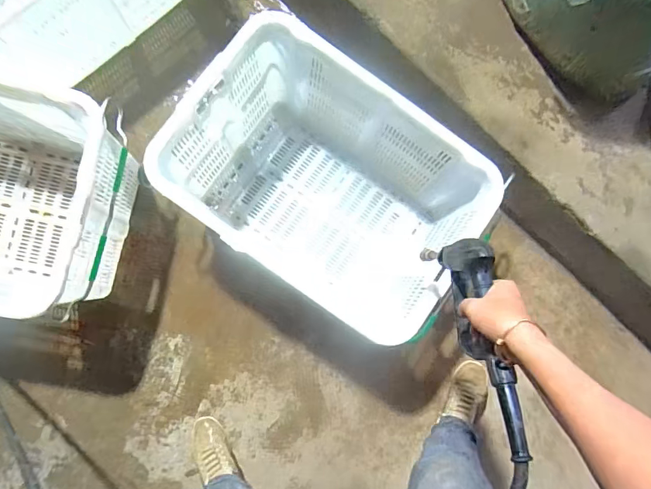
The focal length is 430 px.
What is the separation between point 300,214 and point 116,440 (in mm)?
769

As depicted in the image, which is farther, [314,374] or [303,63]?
[314,374]

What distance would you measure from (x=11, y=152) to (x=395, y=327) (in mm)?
1099

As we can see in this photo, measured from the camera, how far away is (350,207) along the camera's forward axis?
121.5 centimetres

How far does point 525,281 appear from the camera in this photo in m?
1.24

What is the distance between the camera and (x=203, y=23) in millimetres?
1200

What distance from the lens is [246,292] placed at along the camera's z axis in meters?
1.17

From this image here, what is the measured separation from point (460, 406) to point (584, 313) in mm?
492

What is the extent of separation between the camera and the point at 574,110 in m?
1.02

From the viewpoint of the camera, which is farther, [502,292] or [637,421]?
[502,292]

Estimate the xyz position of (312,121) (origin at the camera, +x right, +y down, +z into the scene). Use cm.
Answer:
(-3.6, -33.7, 120.2)

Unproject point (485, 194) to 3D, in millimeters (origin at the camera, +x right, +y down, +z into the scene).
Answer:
(365, -113, 970)

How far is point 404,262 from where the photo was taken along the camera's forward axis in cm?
118.6

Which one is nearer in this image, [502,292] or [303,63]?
[502,292]

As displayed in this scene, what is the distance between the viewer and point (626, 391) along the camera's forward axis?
4.269ft

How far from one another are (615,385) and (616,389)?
0.02 m

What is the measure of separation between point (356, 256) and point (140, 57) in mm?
781

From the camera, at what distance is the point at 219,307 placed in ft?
3.85

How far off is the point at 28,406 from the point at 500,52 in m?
1.44

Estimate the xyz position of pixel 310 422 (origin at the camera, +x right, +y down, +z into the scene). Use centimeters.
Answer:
(-4.0, 49.4, 117.4)

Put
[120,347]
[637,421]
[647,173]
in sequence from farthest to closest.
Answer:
[120,347], [647,173], [637,421]

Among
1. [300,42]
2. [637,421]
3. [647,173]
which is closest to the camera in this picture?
[637,421]

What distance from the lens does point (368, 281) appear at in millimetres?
1188
